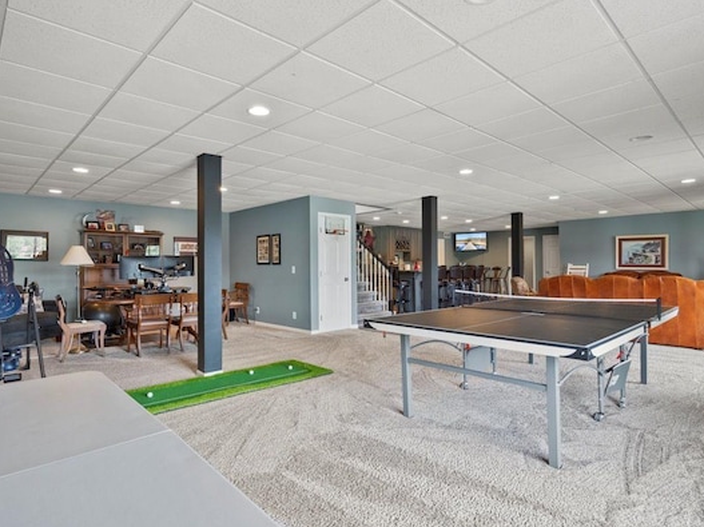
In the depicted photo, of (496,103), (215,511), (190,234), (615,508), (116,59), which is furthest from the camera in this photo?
(190,234)

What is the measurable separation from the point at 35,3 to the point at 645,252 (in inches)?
514

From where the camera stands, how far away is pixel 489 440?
2.94 meters

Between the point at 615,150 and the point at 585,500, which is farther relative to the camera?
the point at 615,150

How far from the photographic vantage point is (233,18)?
2.27 m

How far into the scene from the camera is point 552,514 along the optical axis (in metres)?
2.09

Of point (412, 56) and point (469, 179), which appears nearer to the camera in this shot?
point (412, 56)

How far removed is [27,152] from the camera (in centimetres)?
461

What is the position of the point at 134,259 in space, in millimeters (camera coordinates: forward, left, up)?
(6369, 3316, 57)

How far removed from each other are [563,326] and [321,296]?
504 cm

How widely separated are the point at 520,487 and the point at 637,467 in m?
0.82

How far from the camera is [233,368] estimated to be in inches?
193

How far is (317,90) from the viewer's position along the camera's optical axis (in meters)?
3.18

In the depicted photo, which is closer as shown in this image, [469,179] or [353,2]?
[353,2]

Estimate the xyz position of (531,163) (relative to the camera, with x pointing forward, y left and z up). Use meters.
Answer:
(5.50, -2.27, 1.27)

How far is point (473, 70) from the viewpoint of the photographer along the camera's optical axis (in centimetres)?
292

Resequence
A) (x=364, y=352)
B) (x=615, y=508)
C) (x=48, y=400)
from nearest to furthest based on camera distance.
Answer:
1. (x=48, y=400)
2. (x=615, y=508)
3. (x=364, y=352)

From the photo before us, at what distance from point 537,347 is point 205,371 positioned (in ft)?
11.5

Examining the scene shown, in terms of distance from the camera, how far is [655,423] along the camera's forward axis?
3269mm

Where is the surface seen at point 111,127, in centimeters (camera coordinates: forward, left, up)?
(387, 222, 125)

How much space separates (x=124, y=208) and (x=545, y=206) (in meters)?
8.69

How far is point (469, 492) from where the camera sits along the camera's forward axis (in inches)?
89.4

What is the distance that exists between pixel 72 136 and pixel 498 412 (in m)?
4.68
